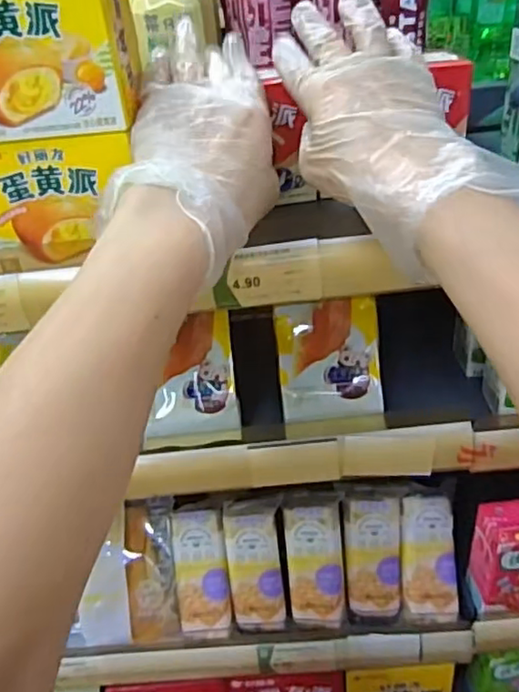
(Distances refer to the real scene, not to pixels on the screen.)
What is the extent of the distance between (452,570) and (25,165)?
477 mm

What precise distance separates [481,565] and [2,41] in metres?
0.521

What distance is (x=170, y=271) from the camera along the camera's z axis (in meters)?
0.280

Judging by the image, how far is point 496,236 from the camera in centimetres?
27.6

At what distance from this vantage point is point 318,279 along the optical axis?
39.6 cm

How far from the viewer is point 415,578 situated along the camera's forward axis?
562 mm

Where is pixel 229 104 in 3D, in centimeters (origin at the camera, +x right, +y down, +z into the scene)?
(-1.7, -13.6, 34.4)

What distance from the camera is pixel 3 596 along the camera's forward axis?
0.202 m

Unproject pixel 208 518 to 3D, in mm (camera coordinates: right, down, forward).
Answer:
(-47, 156, 568)

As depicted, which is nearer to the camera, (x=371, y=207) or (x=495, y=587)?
(x=371, y=207)

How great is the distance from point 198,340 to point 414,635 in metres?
0.330

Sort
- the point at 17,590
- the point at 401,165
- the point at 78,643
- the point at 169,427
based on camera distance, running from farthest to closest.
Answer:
the point at 78,643 → the point at 169,427 → the point at 401,165 → the point at 17,590

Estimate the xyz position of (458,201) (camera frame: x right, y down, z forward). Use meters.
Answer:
(0.092, -0.067, 0.288)

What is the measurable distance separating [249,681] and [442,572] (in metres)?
0.228

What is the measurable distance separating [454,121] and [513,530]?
1.037 feet

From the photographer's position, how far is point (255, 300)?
40.4 cm

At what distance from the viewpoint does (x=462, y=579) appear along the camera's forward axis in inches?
22.40

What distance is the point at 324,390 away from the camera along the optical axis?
501 millimetres

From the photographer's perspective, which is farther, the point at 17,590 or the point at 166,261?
the point at 166,261

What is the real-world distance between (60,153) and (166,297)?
14.4 centimetres

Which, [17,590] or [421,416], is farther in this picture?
[421,416]

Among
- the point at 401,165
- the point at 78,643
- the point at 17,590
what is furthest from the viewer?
the point at 78,643

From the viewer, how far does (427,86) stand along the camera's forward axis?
35.4cm
